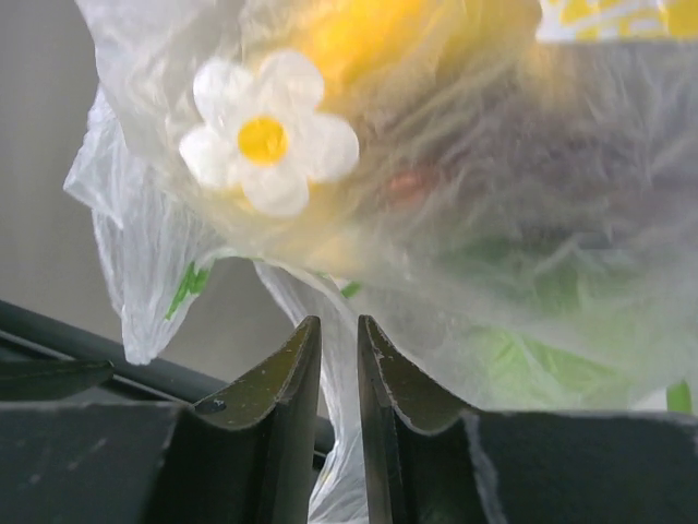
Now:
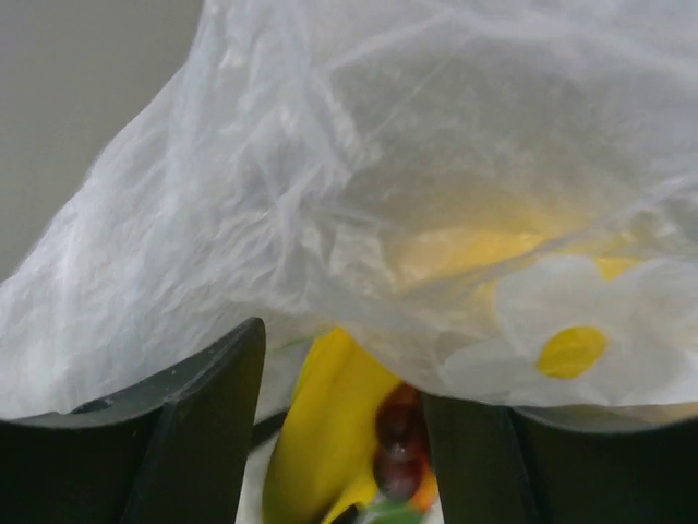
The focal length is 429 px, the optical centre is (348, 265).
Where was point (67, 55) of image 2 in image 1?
out of view
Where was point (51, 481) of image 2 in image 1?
on the gripper
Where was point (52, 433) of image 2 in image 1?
on the gripper
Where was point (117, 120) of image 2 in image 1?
out of view
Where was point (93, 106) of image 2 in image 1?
out of view
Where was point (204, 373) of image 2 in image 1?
on the gripper
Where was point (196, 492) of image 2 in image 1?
on the gripper
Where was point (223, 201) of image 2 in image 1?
out of view
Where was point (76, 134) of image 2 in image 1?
out of view
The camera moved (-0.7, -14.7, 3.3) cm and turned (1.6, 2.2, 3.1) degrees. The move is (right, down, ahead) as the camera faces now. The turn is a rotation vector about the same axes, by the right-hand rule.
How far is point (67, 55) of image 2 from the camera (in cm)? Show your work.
Match in image 1: out of view, so can't triangulate
Depth ≈ 22.1 cm
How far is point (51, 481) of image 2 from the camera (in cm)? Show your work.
Match in image 1: it moves with the camera, so can't triangulate
Depth ≈ 4.7 cm
